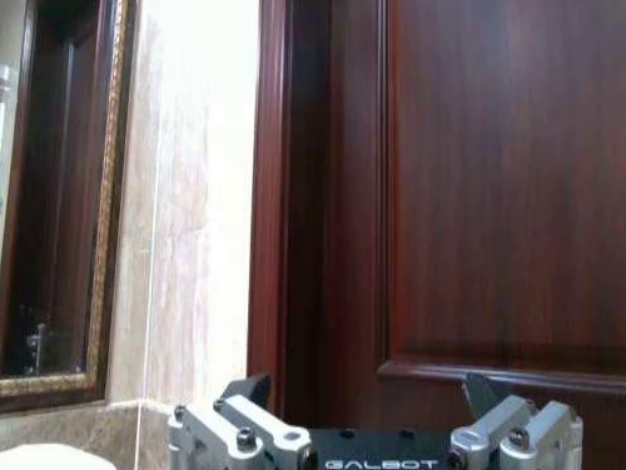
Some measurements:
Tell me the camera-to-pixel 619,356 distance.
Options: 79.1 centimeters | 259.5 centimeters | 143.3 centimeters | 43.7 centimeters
43.7 centimeters
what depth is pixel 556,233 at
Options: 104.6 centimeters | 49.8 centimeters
49.8 centimeters
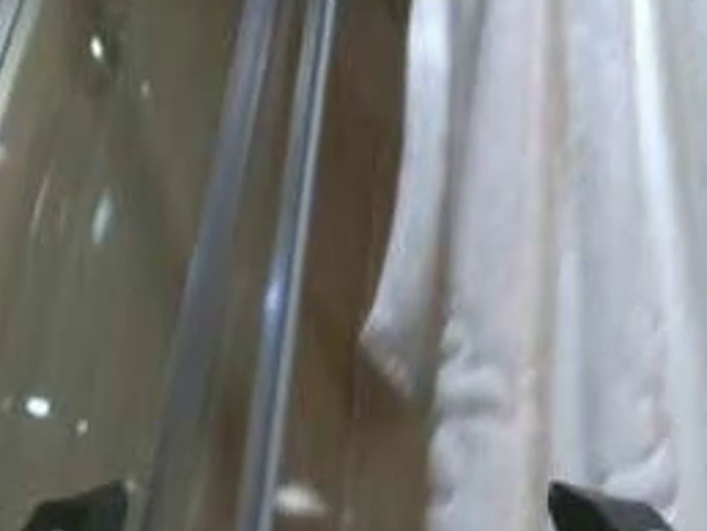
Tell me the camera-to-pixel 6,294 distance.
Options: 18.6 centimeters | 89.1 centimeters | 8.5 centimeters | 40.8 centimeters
89.1 centimeters
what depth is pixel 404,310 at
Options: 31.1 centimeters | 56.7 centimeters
56.7 centimeters
